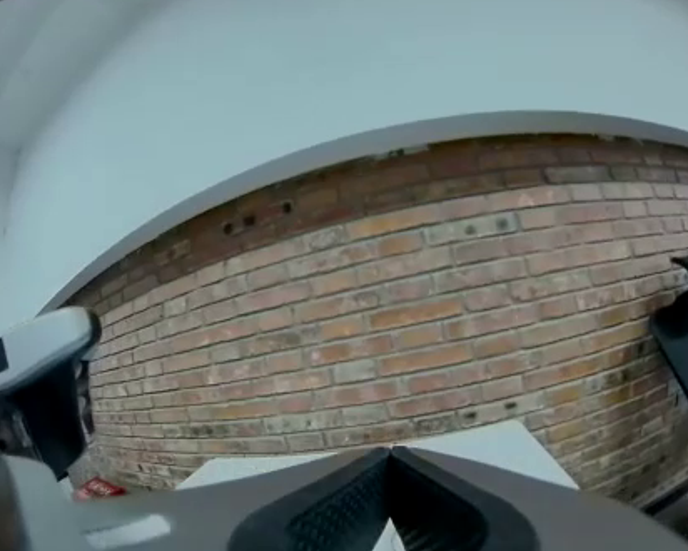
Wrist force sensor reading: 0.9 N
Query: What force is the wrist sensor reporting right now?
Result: The wrist sensor is reporting a force of 0.9 N.
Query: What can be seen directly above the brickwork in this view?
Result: A smooth, pale bluish-white surface is directly above the brickwork.
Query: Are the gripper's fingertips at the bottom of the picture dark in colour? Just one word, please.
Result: Yes
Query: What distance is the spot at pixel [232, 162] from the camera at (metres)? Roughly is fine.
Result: 0.62 m
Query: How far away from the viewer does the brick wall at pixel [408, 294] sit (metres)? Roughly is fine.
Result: 0.61 m
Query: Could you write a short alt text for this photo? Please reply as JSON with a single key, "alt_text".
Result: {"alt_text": "Wide-angle view past a gripper toward a weathered brick surface below a smooth pale one"}
